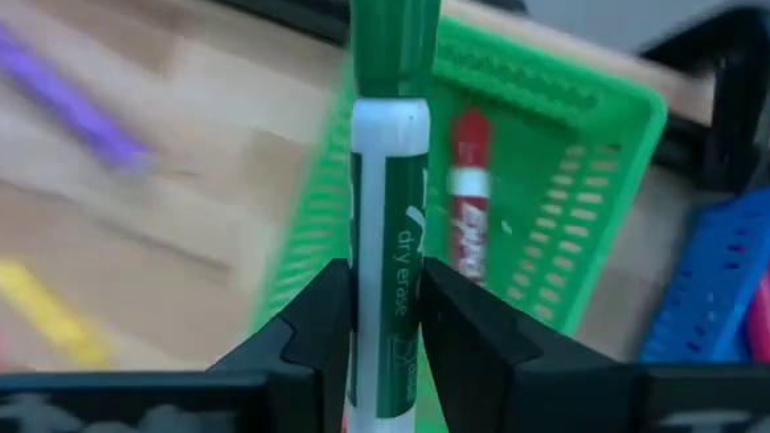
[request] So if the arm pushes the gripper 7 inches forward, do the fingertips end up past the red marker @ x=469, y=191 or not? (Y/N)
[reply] Y
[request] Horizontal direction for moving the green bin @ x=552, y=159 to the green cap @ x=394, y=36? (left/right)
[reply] left
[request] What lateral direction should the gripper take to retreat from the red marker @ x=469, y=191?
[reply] left
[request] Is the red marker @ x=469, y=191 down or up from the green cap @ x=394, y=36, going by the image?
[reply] down
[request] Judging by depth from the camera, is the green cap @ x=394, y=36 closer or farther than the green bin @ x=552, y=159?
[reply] closer
